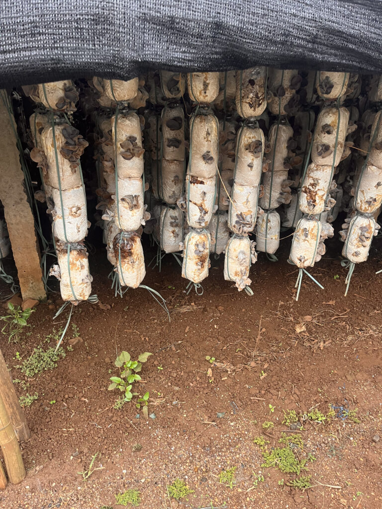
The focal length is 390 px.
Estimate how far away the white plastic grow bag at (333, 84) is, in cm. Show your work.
Edge pixels: (315, 86), (347, 86)
True span ≈ 13.0 cm
Span in the image = 347 - 315 = 32 px
Distance = focal length × true span / span in the image = 390 × 13.0 / 32 = 158.4 cm
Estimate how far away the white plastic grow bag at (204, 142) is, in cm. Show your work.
Edge pixels: (205, 114), (202, 179)
True span ≈ 27.7 cm
Span in the image = √((205 - 202)² + (179 - 114)²) = 65 px
Distance = focal length × true span / span in the image = 390 × 27.7 / 65 = 166.2 cm
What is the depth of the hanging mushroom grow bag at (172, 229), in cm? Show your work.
Edge pixels: (170, 207), (170, 253)
True span ≈ 25.0 cm
Span in the image = 253 - 207 = 46 px
Distance = focal length × true span / span in the image = 390 × 25.0 / 46 = 212.0 cm
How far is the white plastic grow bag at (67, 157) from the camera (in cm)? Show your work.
Edge pixels: (64, 124), (64, 190)
True span ≈ 26.8 cm
Span in the image = 190 - 124 = 66 px
Distance = focal length × true span / span in the image = 390 × 26.8 / 66 = 158.4 cm
